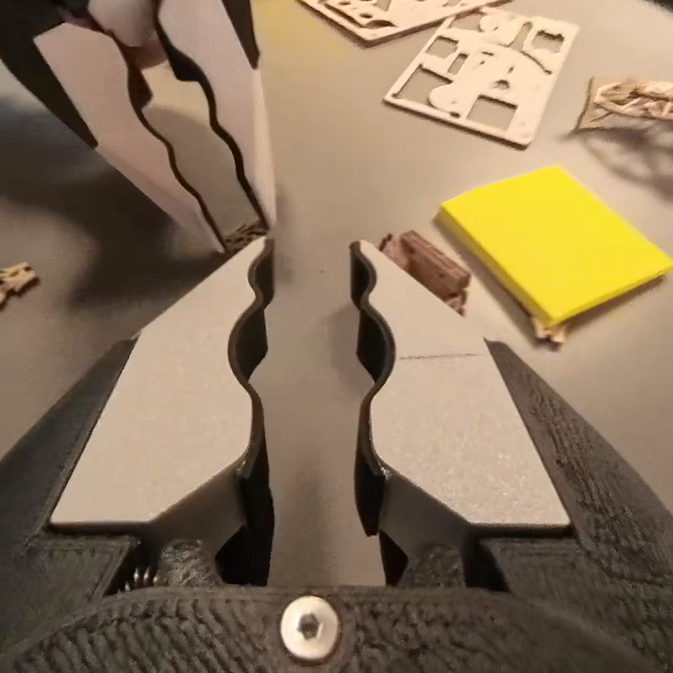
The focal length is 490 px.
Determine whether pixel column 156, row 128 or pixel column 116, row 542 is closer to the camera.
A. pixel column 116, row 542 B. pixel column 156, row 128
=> A
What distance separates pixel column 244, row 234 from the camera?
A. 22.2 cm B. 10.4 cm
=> A
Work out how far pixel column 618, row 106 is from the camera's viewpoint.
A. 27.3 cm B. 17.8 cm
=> A
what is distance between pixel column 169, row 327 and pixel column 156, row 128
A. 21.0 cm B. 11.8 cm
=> A
